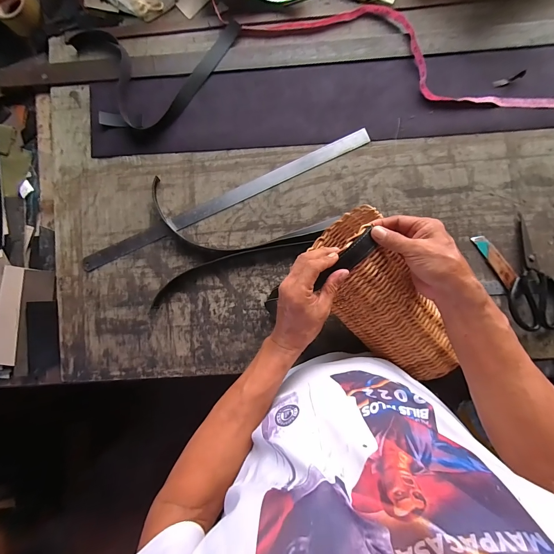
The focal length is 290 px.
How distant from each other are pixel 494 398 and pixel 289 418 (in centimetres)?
22.5

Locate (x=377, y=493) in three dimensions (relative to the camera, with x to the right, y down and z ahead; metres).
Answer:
(0.075, 0.162, 0.217)

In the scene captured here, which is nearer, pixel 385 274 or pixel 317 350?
pixel 385 274

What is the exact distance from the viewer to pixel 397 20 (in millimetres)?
587

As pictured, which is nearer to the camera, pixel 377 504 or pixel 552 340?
pixel 377 504

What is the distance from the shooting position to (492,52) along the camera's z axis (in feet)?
1.95

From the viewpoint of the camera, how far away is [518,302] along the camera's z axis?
0.55 metres

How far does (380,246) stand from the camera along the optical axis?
378 millimetres

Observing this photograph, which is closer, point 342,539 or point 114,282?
point 342,539

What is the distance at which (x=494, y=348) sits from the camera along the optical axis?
0.31 m

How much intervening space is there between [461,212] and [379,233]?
322 mm

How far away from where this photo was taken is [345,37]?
58.5 cm

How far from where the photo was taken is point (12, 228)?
2.104 ft

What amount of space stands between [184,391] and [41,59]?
1765 millimetres

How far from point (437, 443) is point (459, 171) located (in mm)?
527

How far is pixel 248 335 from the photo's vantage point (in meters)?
0.58

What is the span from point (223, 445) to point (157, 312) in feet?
1.10

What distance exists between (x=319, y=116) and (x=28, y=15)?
68.6 cm

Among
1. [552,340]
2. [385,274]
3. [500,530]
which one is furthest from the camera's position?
[552,340]

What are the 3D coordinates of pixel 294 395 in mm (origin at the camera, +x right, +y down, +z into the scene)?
(21, 142, 349)

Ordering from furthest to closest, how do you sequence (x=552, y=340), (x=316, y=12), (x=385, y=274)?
1. (x=316, y=12)
2. (x=552, y=340)
3. (x=385, y=274)

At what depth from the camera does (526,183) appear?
0.57 metres

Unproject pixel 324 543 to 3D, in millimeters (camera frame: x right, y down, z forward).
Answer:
(30, 168, 183)
